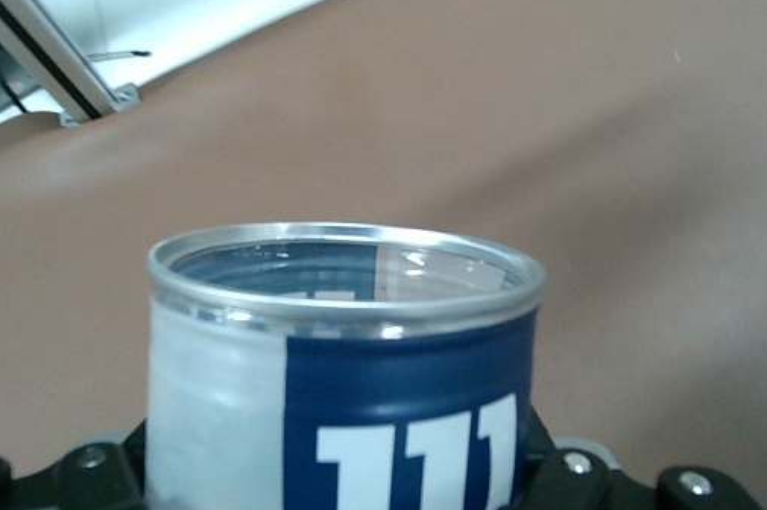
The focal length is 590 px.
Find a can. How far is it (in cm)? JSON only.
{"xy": [340, 368], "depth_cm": 9.7}
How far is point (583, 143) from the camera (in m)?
0.486
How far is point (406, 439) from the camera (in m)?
0.101
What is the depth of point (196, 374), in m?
0.104
